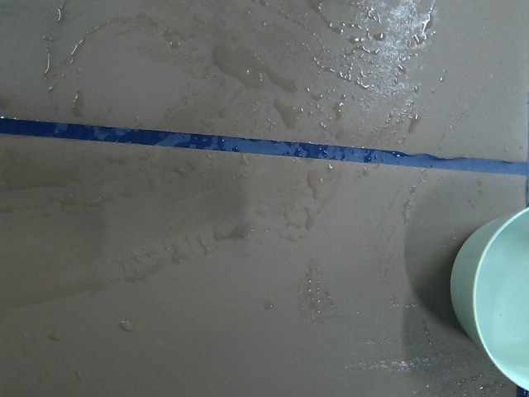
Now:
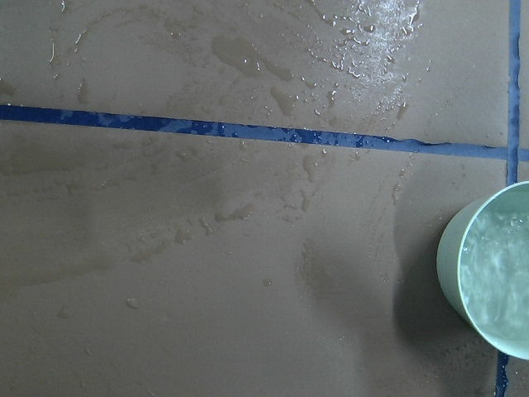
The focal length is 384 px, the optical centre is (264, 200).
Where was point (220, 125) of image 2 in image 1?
[220, 139]
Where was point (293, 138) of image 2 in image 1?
[297, 152]
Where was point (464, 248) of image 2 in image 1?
[480, 271]
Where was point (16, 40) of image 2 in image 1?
[11, 51]
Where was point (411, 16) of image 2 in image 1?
[424, 23]
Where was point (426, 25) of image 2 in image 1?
[440, 32]
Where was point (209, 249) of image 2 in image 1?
[207, 269]
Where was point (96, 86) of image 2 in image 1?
[91, 98]
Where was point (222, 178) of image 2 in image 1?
[222, 194]
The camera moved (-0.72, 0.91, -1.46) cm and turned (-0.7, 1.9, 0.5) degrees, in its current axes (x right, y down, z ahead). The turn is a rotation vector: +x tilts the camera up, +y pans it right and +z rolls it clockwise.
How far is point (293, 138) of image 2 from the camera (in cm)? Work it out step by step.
Match in image 1: (297, 152)
Lens distortion: small
Corrected for the turn = (297, 152) rotated by (0.7, -1.9, -0.5) degrees = (284, 147)
Disparity in x = 284 - 293 = -9 px, too small to triangulate
Depth ≈ 27.9 cm
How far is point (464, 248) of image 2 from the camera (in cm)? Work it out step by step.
Match in image 1: (480, 271)
Lens distortion: small
Corrected for the turn = (480, 271) rotated by (0.7, -1.9, -0.5) degrees = (464, 263)
Disparity in y = 263 - 248 = 15 px
Pixels from centre = 263 - 200 = 63 px
Depth = (focal length × move down - pixels from centre × move ahead) / disparity = (384 × 0.91 - 63 × (-1.46)) / 15 = (349.44 - (-91.98)) / 15 = 441.42 / 15 = 29.4 cm
